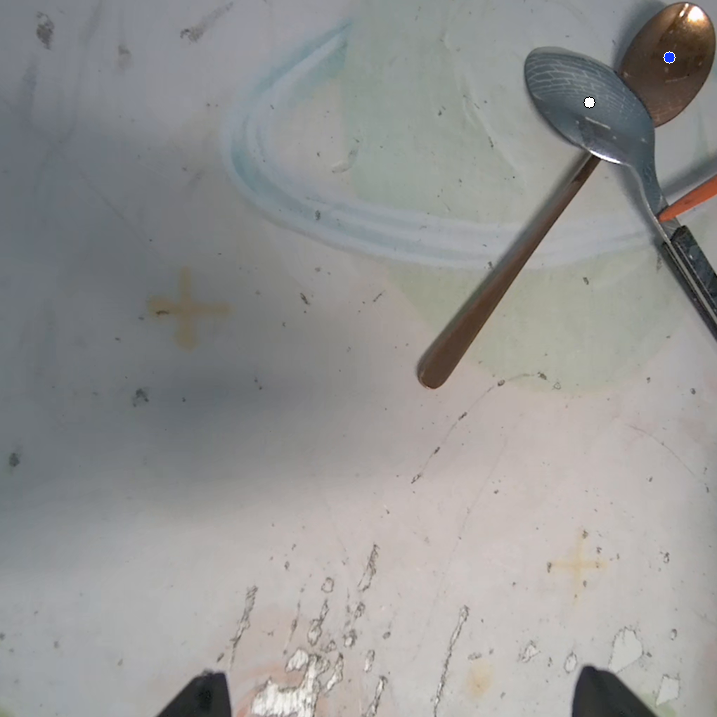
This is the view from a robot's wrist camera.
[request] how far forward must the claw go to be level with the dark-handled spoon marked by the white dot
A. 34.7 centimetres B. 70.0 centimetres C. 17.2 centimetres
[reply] C
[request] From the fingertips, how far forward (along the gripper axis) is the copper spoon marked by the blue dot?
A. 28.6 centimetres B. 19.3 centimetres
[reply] B
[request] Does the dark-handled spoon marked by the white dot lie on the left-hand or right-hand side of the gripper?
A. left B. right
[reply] B
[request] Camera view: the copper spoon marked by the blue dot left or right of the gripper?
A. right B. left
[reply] A
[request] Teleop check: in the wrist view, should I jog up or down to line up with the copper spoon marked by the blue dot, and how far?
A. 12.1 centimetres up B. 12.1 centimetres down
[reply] A
